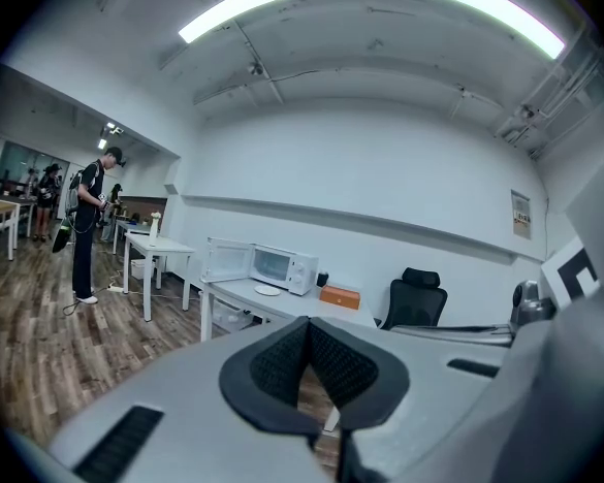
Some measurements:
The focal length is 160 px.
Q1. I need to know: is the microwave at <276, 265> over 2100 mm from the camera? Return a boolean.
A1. false

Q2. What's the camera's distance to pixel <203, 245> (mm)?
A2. 2191 mm

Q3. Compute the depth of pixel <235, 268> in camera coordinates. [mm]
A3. 966 mm

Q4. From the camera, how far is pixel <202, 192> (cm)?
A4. 211.9 cm

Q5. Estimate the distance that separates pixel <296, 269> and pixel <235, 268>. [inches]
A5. 15.7 in

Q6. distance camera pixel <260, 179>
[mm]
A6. 1818 mm

